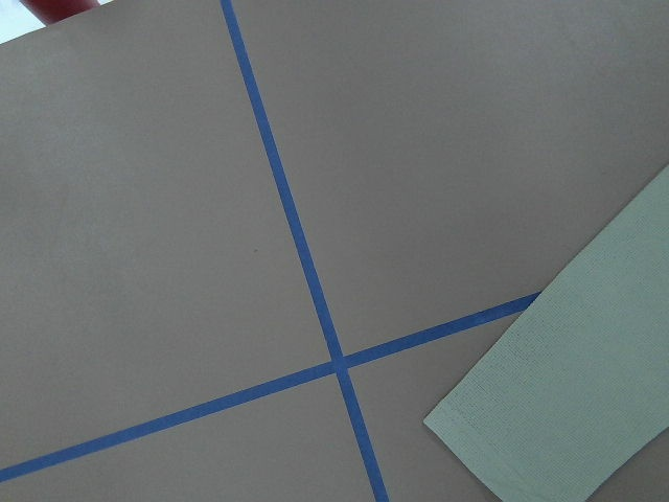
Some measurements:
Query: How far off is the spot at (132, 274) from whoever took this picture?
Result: About 16.8 in.
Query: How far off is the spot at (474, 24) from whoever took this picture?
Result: About 17.1 in.
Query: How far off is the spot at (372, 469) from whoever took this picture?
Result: About 15.0 in.
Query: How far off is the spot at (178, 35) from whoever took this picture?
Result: About 18.1 in.
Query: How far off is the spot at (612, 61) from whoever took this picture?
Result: About 16.4 in.
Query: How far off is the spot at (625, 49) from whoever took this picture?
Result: About 16.5 in.
